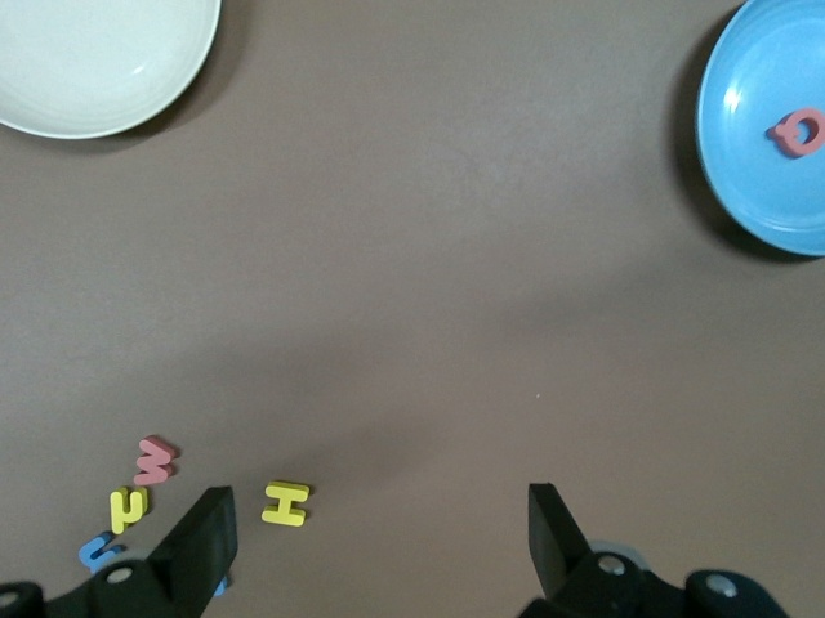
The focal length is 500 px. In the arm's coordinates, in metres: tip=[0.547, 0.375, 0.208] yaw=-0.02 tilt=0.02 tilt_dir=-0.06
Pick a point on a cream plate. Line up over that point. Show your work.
Cream plate: pixel (90, 67)
Spot straight below the gripper: (393, 357)
Offset right in the image ≈ -0.203 m
Offset up in the image ≈ 0.206 m
Image right, in the arm's axes = (cos(yaw), sin(yaw)) = (cos(-0.02), sin(-0.02)) = (1.000, -0.020)
Image up, in the arm's axes = (-sin(yaw), cos(yaw)) = (0.020, 1.000)
Move = offset right × image right + offset up × image up = -0.203 × (1.000, -0.020) + 0.206 × (0.020, 1.000) = (-0.199, 0.210) m
New position = tip + move = (0.547, 0.375) + (-0.199, 0.210) = (0.348, 0.585) m
Length of the move = √((-0.199)² + 0.210²) = 0.289 m
Already lined up (within 0.02 m)? 0.289 ≥ 0.02, so no
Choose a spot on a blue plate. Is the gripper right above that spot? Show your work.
Blue plate: pixel (766, 65)
Spot straight below the gripper: (393, 357)
Offset right in the image ≈ 0.268 m
Offset up in the image ≈ 0.208 m
Image right, in the arm's axes = (cos(yaw), sin(yaw)) = (cos(-0.02), sin(-0.02)) = (1.000, -0.020)
Image up, in the arm's axes = (-sin(yaw), cos(yaw)) = (0.020, 1.000)
Move = offset right × image right + offset up × image up = 0.268 × (1.000, -0.020) + 0.208 × (0.020, 1.000) = (0.272, 0.203) m
New position = tip + move = (0.547, 0.375) + (0.272, 0.203) = (0.819, 0.578) m
Length of the move = √(0.272² + 0.203²) = 0.339 m
Lined up (within 0.02 m)? 0.339 ≥ 0.02, so no
